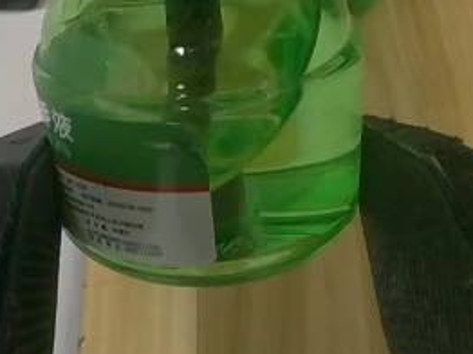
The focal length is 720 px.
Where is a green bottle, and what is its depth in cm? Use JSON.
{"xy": [201, 105], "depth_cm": 7.6}
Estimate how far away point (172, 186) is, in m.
0.078
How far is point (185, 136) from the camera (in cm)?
7.6
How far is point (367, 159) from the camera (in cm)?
9.1
